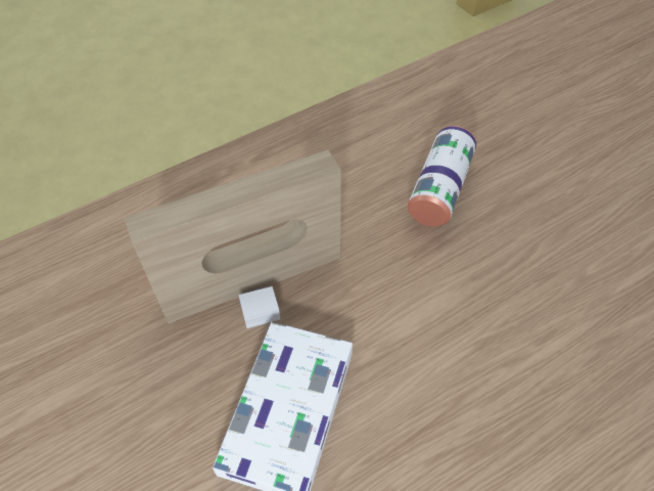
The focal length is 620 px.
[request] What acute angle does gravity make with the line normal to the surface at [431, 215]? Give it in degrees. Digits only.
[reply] 90
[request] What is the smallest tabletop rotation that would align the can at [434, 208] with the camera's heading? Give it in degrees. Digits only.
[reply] 23
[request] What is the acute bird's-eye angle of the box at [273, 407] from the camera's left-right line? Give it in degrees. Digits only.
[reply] 73
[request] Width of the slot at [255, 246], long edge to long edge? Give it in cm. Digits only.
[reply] 4.7
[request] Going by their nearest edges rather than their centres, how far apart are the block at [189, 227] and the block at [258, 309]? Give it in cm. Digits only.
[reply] 1.1
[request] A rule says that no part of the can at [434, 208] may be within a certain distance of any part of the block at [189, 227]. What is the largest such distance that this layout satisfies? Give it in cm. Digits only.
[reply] 9.8
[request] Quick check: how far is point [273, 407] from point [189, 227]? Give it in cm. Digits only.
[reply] 18.9
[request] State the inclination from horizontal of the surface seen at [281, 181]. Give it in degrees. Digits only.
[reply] 0
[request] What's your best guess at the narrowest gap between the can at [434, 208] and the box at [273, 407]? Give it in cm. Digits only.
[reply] 19.3
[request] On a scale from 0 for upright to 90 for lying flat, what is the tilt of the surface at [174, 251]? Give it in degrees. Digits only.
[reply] 0
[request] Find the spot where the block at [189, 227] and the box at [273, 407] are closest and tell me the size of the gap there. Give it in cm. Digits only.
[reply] 6.0
